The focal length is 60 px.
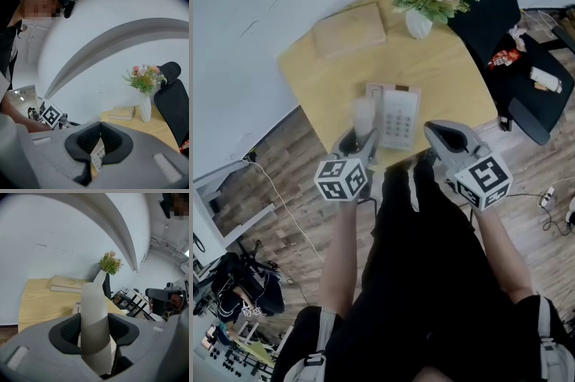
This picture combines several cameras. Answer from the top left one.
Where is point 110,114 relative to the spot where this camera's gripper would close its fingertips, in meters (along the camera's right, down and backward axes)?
(0.144, 0.141, -0.402)

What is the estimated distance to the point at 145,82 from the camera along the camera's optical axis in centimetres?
20.0

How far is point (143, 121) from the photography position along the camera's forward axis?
277 millimetres

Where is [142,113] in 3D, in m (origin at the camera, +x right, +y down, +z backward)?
(0.296, 0.124, -0.262)

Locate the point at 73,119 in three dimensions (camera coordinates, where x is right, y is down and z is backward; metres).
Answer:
(-0.515, 0.592, -1.246)

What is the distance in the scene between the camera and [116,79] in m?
0.549

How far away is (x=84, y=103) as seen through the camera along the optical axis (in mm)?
886

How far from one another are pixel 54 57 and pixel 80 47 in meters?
0.671

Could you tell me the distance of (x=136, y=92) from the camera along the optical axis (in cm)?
47.1

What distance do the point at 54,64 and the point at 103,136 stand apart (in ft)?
3.851

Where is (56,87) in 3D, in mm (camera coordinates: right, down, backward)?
(-951, -167, -1276)

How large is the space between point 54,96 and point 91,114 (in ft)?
4.262

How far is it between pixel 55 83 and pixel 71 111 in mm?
727

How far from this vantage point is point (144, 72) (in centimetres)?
18.7

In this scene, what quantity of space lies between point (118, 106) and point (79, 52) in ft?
2.495

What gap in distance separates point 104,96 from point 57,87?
3.786 feet

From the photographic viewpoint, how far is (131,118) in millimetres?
363

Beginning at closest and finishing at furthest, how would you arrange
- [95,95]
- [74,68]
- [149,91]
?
[149,91]
[95,95]
[74,68]

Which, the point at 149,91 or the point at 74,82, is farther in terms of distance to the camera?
the point at 74,82

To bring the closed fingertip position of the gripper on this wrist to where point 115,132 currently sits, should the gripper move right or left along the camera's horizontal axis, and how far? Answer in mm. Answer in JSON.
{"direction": "right", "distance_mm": 22}

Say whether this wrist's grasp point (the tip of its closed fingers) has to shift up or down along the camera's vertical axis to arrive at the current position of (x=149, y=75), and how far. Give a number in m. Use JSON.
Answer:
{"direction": "up", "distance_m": 0.144}

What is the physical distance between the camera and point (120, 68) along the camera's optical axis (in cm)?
49.7

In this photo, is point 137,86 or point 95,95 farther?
point 95,95

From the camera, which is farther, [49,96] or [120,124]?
[49,96]

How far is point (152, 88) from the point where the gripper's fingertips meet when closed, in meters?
0.286

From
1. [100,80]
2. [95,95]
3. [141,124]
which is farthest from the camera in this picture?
[95,95]

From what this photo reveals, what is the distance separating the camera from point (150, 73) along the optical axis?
18.1 centimetres
